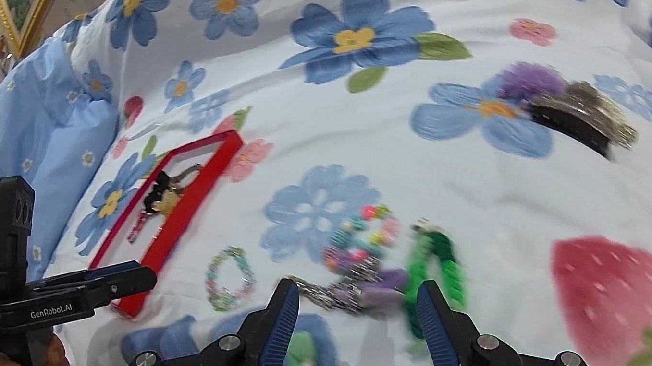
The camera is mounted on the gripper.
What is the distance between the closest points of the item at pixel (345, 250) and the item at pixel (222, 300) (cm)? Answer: 6.3
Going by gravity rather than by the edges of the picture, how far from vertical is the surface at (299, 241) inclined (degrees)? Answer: 90
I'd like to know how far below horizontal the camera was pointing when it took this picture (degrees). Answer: 41
